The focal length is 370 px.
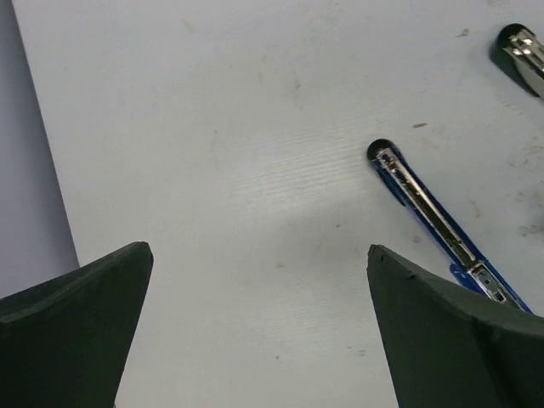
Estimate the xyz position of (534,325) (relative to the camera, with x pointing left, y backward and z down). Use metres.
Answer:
(-0.050, -0.069, 0.023)

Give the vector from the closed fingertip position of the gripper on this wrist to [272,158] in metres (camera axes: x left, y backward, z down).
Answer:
(-0.006, -0.228, -0.065)

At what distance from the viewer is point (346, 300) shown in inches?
14.59

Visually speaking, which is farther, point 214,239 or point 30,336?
point 214,239

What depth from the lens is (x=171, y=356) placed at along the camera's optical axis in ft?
1.329

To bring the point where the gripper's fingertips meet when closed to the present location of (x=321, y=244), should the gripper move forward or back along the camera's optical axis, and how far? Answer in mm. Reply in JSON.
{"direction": "forward", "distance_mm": 223}

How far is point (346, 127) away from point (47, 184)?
0.342m

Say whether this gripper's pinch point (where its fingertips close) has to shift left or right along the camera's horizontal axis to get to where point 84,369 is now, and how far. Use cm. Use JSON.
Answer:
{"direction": "left", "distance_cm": 4.4}

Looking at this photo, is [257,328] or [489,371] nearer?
[489,371]

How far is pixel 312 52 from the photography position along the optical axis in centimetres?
36.6

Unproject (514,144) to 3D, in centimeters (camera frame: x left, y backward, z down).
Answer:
(-22.5, -33.9, -5.5)

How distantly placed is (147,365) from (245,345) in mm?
118

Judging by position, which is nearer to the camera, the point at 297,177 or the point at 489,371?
the point at 489,371

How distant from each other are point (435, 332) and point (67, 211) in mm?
430

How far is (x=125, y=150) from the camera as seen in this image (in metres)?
0.404

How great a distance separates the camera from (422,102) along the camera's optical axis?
351 mm

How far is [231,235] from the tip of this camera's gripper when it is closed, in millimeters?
242

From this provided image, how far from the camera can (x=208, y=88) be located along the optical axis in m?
0.385

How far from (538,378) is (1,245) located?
0.457 meters

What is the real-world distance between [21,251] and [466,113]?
0.469 meters

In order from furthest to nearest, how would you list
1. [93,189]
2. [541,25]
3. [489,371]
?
[93,189], [541,25], [489,371]

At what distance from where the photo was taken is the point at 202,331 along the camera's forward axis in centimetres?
39.8

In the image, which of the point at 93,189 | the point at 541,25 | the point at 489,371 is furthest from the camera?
the point at 93,189

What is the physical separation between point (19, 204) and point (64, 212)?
1.80 inches

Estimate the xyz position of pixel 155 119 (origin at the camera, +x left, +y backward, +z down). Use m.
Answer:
(0.126, -0.396, -0.091)

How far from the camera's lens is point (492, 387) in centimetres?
6.5

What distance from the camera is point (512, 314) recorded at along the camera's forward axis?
7.8 centimetres
